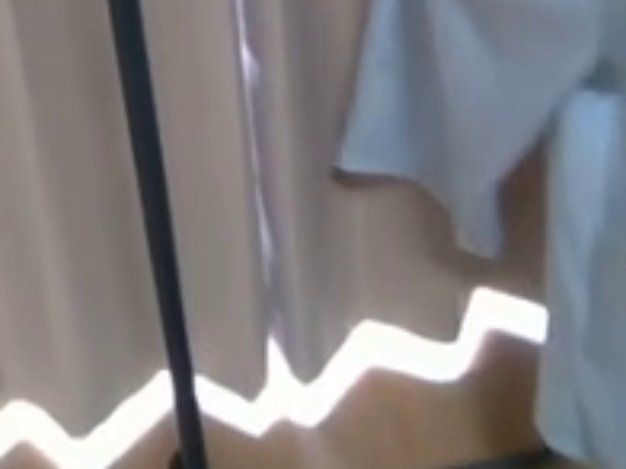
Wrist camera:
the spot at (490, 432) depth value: 117.9 cm.
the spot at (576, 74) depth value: 77.0 cm.
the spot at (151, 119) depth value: 64.4 cm.
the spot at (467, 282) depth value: 123.0 cm.
